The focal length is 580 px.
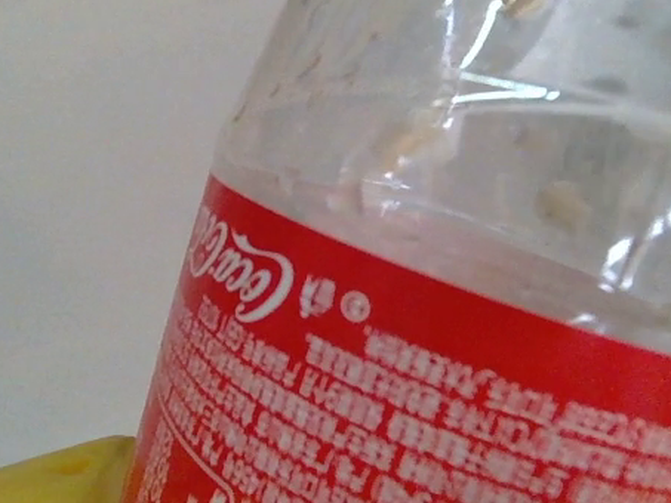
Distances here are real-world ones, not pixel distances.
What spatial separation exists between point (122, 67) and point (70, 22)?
0.162ft

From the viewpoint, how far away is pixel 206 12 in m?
0.367

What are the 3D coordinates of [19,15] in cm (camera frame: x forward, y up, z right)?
(35.6, 15.0, -20.0)

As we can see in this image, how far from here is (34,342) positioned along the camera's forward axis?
0.940ft

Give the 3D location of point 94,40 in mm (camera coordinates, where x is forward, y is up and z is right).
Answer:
(353, 131, -150)

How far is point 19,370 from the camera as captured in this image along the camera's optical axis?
281 mm

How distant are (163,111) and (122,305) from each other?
119 millimetres

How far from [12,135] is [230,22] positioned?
0.487ft

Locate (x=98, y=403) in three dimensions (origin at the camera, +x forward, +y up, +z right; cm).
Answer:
(27.9, -7.4, -11.5)

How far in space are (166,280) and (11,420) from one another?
99 millimetres

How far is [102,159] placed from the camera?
0.325 meters

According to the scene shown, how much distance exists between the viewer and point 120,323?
0.294 metres

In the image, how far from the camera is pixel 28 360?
0.284 metres

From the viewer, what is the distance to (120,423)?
27.6 centimetres

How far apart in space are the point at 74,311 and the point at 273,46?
19.3 cm

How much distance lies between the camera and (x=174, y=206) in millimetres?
318

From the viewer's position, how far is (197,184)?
32.4 cm
